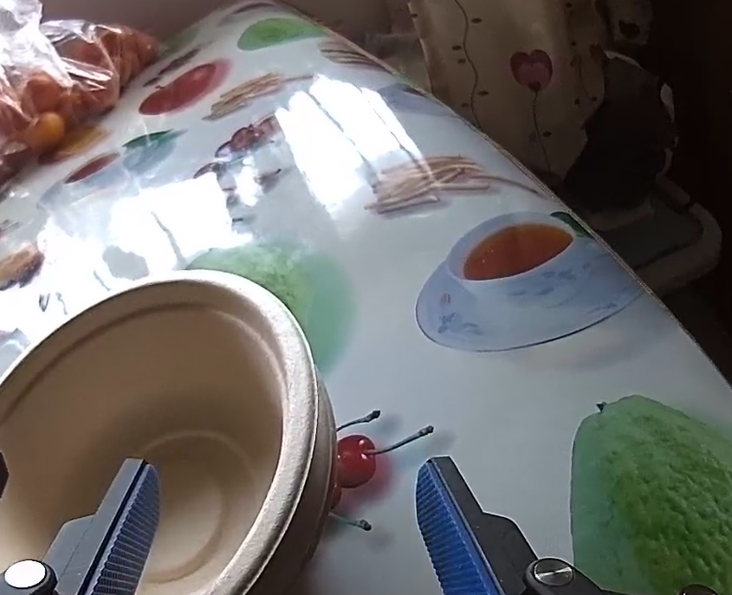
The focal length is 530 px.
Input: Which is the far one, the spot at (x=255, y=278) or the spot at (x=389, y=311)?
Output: The spot at (x=255, y=278)
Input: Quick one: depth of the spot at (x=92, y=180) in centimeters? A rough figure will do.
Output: 37 centimetres
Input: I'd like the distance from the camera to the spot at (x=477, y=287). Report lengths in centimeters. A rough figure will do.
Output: 21 centimetres
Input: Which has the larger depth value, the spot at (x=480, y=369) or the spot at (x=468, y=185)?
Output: The spot at (x=468, y=185)
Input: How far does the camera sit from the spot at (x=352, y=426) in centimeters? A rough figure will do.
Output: 18 centimetres
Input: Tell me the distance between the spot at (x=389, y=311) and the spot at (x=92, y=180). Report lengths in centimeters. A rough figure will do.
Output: 29 centimetres
